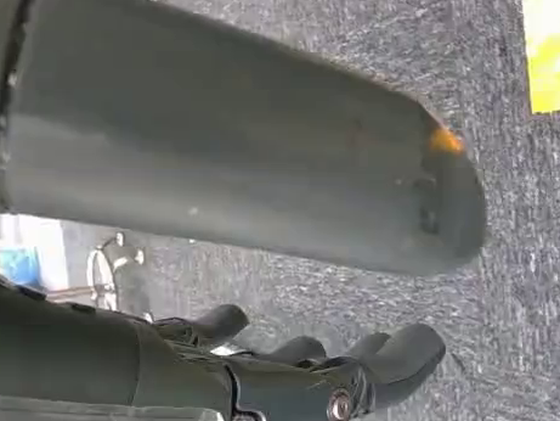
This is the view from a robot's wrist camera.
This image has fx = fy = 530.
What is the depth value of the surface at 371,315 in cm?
75.9 centimeters

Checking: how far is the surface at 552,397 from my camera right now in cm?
54.7 centimeters

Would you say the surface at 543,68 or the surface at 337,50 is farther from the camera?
the surface at 337,50

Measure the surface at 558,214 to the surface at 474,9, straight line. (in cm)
24.9 centimeters

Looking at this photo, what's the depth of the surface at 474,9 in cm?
58.7 centimeters

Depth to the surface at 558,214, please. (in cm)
52.7 centimeters

